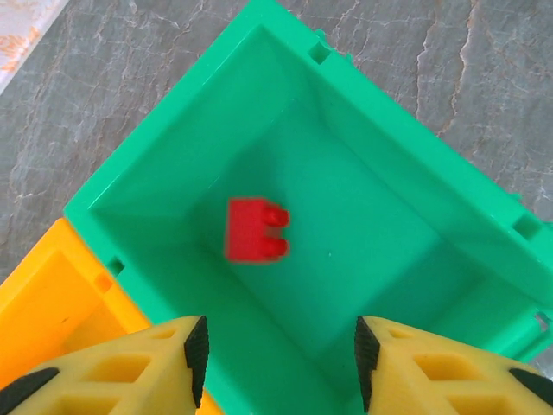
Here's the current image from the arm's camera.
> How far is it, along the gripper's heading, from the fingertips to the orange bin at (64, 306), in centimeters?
7.0 cm
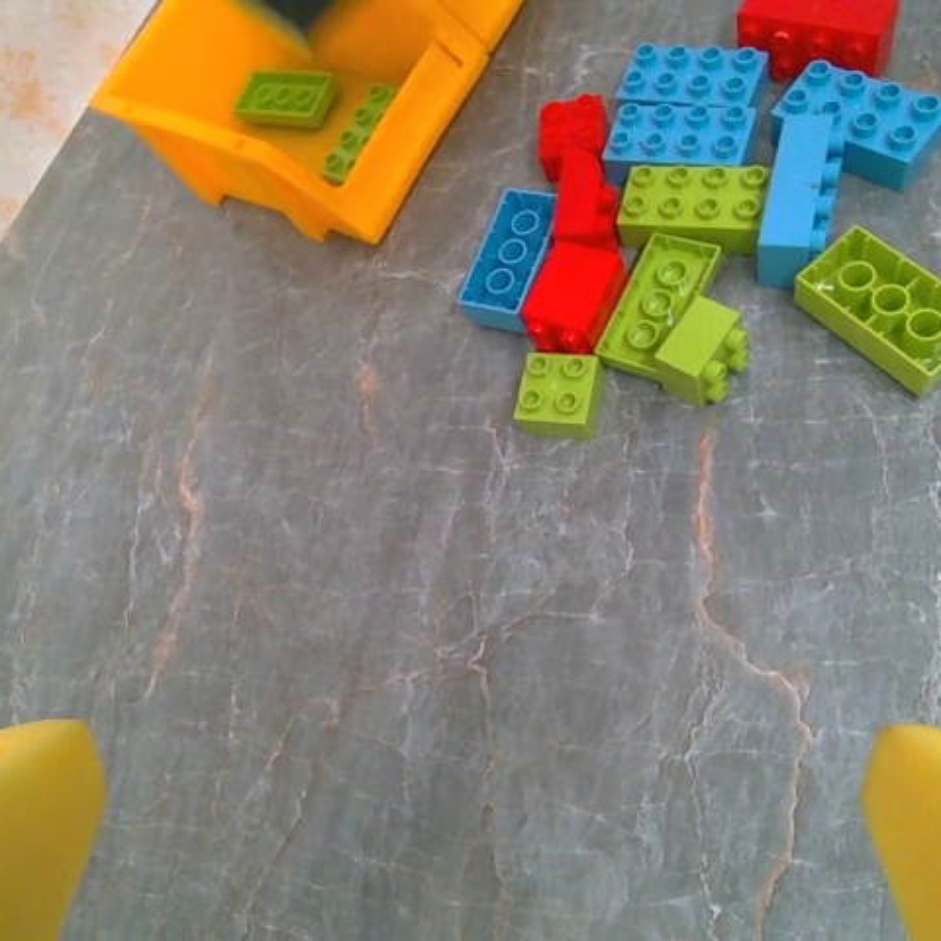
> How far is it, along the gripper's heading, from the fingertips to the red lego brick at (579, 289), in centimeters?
26.0 cm
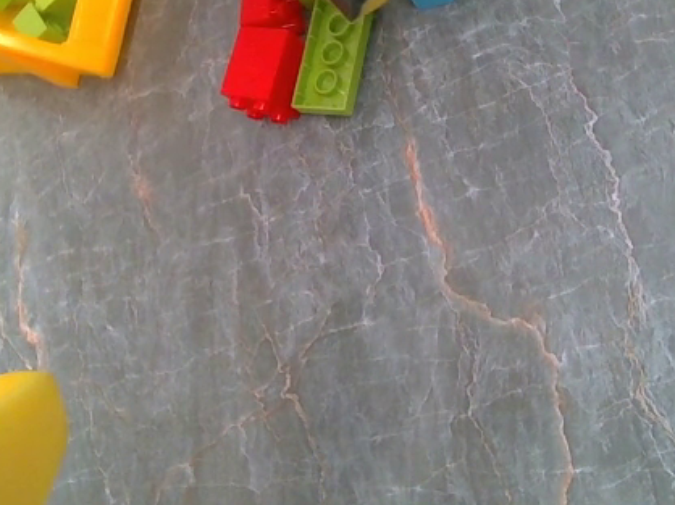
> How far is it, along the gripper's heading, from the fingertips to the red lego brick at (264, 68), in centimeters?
24.2 cm
